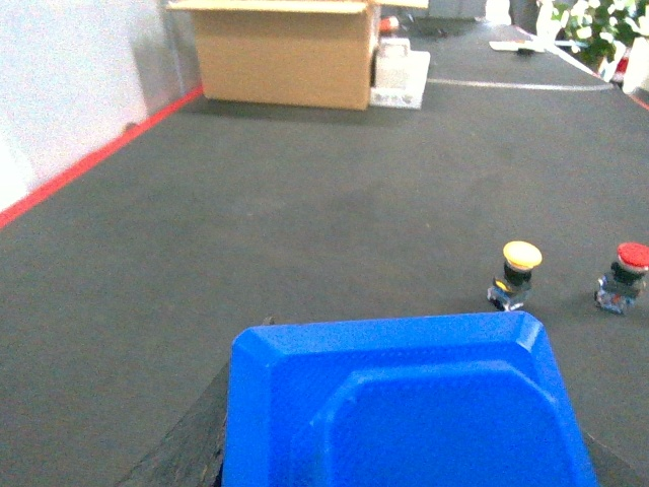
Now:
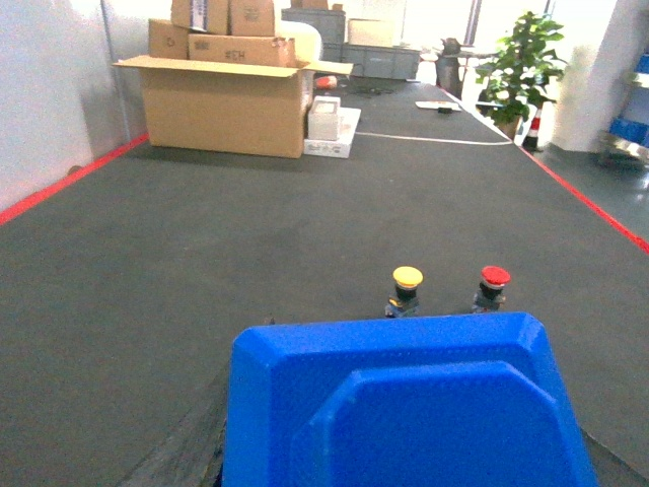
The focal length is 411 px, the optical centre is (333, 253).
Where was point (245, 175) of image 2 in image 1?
[308, 129]
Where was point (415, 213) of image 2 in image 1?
[506, 173]
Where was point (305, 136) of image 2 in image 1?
[372, 84]
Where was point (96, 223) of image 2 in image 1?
[154, 185]
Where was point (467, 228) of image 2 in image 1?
[573, 191]
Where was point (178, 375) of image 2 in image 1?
hidden
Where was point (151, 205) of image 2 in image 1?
[210, 165]
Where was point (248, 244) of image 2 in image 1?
[318, 209]
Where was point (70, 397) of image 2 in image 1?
[133, 388]
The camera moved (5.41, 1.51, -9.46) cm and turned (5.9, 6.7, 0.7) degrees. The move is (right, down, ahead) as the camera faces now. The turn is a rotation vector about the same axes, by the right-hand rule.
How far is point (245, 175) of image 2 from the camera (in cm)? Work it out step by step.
Same point in image 1: (308, 129)
Lens distortion: small
With the camera's turn undone = (308, 129) rotated by (-5.9, -6.7, -0.7) degrees = (259, 173)
Shift in x = 259 − 245 = 14 px
Pixels from centre = 259 − 333 = -74 px
Depth = (focal length × move right − pixels from centre × move ahead) / shift = (411 × 5.41 − (-74) × (-9.46)) / 14 = (2223.51 − 700.04) / 14 = 1523.47 / 14 = 108.8 cm
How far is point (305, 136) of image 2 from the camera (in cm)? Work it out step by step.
Same point in image 1: (372, 84)
Lens distortion: small
With the camera's turn undone = (372, 84) rotated by (-5.9, -6.7, -0.7) degrees = (322, 132)
Shift in x = 322 − 305 = 17 px
Pixels from centre = 322 − 333 = -11 px
Depth = (focal length × move right − pixels from centre × move ahead) / shift = (411 × 5.41 − (-11) × (-9.46)) / 17 = (2223.51 − 104.06) / 17 = 2119.45 / 17 = 124.7 cm
